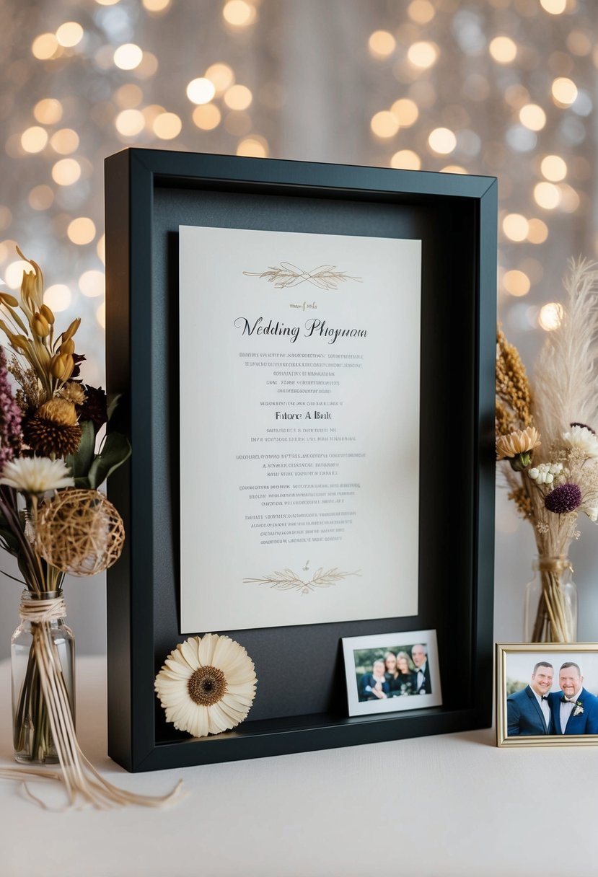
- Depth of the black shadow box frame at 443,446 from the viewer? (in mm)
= 806
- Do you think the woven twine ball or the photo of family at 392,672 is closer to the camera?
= woven twine ball
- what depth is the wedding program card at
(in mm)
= 765
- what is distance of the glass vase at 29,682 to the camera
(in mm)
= 724
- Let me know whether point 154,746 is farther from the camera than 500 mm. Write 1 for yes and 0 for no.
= 1
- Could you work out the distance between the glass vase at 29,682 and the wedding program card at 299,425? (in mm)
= 205
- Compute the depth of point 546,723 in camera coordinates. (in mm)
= 770
